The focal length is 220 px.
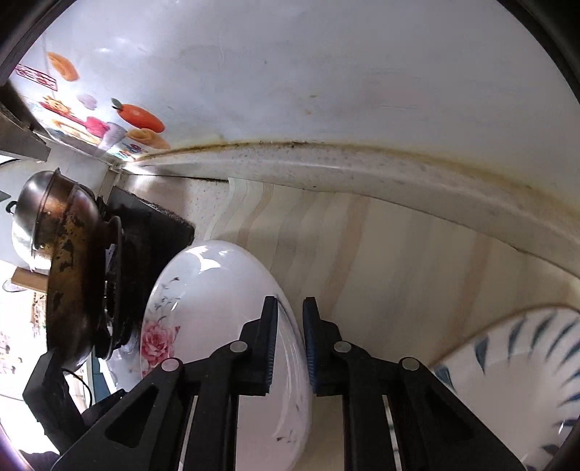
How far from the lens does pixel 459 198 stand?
0.244 ft

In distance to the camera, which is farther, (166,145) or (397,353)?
(166,145)

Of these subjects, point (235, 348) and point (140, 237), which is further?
point (140, 237)

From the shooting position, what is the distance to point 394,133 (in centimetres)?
7.1

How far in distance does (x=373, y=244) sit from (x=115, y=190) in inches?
26.55

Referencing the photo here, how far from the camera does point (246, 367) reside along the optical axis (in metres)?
0.07

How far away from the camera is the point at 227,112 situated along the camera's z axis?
101 mm

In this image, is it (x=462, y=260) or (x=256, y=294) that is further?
(x=256, y=294)

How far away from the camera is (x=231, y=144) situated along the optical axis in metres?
0.15

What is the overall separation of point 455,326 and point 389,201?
80mm

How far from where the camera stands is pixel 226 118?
0.354 ft

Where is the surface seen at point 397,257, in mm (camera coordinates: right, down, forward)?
(61, 6, 115)

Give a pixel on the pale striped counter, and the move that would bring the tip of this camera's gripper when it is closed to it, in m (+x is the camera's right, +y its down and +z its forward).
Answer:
(399, 261), offset (0.061, -0.028, -0.015)

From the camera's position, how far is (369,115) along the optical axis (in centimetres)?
6.7

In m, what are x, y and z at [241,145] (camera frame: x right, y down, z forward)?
(-0.032, -0.069, 0.141)

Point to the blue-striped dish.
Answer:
(526, 380)

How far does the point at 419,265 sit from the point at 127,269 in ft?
1.04

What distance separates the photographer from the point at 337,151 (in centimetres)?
10.2

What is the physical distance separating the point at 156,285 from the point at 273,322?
0.501 ft
